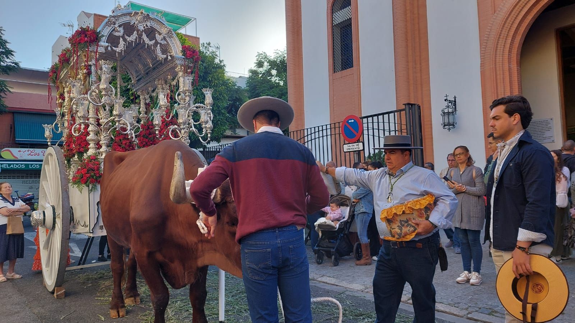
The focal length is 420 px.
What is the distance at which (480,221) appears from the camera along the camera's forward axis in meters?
5.45

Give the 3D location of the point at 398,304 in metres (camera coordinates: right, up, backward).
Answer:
(0.87, -1.12, -3.30)

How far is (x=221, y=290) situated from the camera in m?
3.50

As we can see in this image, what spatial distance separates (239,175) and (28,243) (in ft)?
35.5

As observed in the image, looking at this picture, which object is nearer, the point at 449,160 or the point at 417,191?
the point at 417,191

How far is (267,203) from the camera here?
239cm

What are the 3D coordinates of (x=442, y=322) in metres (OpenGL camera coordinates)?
(1.51, -1.57, -4.09)

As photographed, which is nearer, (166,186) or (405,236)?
(405,236)

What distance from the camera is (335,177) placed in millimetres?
3340

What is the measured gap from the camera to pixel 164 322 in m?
3.75

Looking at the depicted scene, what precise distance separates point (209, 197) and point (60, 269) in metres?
3.45

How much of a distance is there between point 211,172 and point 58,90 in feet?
24.0

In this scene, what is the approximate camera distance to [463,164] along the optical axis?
18.8ft

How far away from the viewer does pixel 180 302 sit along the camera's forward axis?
493 centimetres

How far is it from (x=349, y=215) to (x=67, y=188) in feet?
14.0

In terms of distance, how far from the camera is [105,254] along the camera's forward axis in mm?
8492

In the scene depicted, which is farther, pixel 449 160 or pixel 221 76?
pixel 221 76

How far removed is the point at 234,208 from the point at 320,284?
346cm

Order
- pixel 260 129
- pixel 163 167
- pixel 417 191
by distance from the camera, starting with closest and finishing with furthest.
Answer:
pixel 260 129 → pixel 417 191 → pixel 163 167

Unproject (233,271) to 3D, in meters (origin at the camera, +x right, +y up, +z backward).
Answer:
(-0.38, -0.77, -2.93)

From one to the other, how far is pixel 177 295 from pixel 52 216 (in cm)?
187

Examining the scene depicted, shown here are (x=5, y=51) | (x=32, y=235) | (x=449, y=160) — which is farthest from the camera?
(x=5, y=51)

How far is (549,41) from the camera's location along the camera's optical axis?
1209 cm
